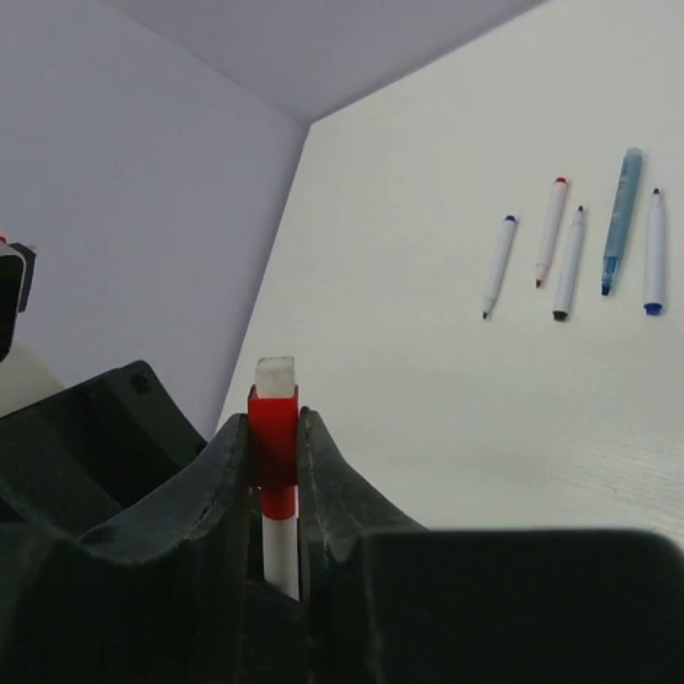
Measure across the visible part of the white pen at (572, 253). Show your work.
Physical size ≈ 8.6 cm
Edge pixels: (559, 321), (582, 207)
Size in the image = √((582 - 559)² + (321 - 207)²) = 116 px
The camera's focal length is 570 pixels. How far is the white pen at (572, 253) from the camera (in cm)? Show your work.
Depth = focal length · physical size / size in the image = 570 · 8.6 / 116 = 42.3 cm
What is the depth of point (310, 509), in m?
0.085
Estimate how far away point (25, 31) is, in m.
0.658
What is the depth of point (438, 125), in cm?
58.8
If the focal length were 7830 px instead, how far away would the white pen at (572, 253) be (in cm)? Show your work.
Depth = focal length · physical size / size in the image = 7830 · 8.6 / 116 = 580.5 cm
